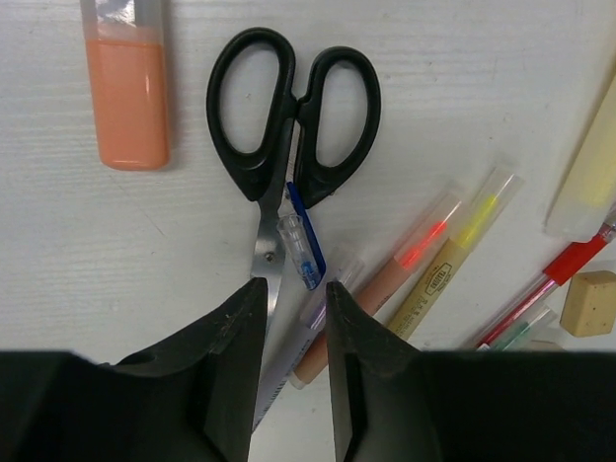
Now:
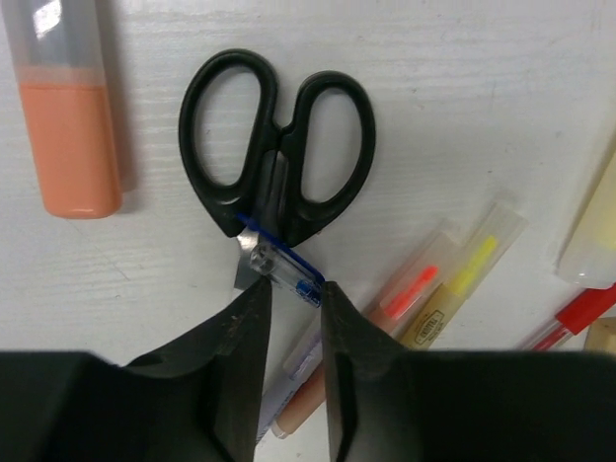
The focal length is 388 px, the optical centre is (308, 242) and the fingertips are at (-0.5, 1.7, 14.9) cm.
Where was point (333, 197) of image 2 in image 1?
[342, 162]
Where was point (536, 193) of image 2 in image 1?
[529, 158]
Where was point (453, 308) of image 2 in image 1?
[459, 260]
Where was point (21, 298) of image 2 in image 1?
[59, 255]
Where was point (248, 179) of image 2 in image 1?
[269, 145]
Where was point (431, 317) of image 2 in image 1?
[440, 269]
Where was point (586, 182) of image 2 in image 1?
[570, 148]
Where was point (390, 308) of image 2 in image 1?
[403, 260]
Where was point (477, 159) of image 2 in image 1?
[480, 127]
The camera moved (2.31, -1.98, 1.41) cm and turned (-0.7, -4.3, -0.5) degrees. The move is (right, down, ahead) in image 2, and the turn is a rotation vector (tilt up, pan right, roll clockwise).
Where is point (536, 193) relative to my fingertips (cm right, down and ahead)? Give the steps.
Same point in image 1: (529, 158)
Lens distortion: small
Corrected for the turn = (529, 158) rotated by (0.7, 4.3, 0.5) degrees = (571, 151)
Parallax in y = 151 − 193 = -42 px
Pixels from centre = 151 − 242 = -91 px
Depth = (focal length × move down − pixels from centre × move ahead) ÷ parallax = (388 × (-1.98) − (-91) × 1.41) ÷ (-42) = (-768.24 − (-128.31)) ÷ (-42) = -639.93 ÷ (-42) = 15.2 cm
Right of the camera = (x − centre x) × depth ÷ focal length = (536 − 308) × 15.2 ÷ 388 = 8.9 cm
Down from the camera = (y − centre y) × depth ÷ focal length = (193 − 242) × 15.2 ÷ 388 = -1.9 cm
From the fingertips = (right, down, depth) − fingertips = (8.9, -1.9, 15.2) − (-0.5, 1.7, 14.9) = (9.4, -3.6, 0.3) cm
Between the fingers? no
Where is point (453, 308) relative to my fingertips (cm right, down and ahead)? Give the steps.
Same point in image 1: (459, 260)
Lens distortion: small
Corrected for the turn = (459, 260) rotated by (0.7, 4.3, 0.5) degrees = (493, 257)
Parallax in y = 257 − 308 = -51 px
Pixels from centre = 257 − 242 = 15 px
Depth = (focal length × move down − pixels from centre × move ahead) ÷ parallax = (388 × (-1.98) − 15 × 1.41) ÷ (-51) = (-768.24 − 21.15) ÷ (-51) = -789.39 ÷ (-51) = 15.5 cm
Right of the camera = (x − centre x) × depth ÷ focal length = (453 − 308) × 15.5 ÷ 388 = 5.8 cm
Down from the camera = (y − centre y) × depth ÷ focal length = (308 − 242) × 15.5 ÷ 388 = 2.6 cm
From the fingertips = (right, down, depth) − fingertips = (5.8, 2.6, 15.5) − (-0.5, 1.7, 14.9) = (6.3, 0.9, 0.6) cm
Between the fingers? no
